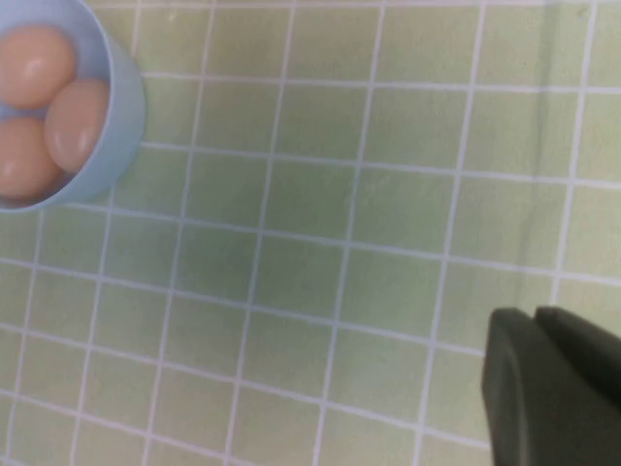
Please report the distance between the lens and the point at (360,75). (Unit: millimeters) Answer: From where the picture was taken, the point at (360,75) is about 297 millimeters away.
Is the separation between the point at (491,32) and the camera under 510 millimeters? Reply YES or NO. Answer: YES
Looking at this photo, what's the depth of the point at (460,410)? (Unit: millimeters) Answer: Relative to the camera, the point at (460,410) sits at a depth of 271 millimeters.
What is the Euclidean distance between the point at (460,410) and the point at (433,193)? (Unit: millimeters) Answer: Measured point to point, the point at (460,410) and the point at (433,193) are 101 millimeters apart.
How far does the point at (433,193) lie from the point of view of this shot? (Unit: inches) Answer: The distance from the camera to the point at (433,193) is 11.1 inches.
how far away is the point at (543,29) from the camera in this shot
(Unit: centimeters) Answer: The depth of the point at (543,29) is 26.7 centimeters.
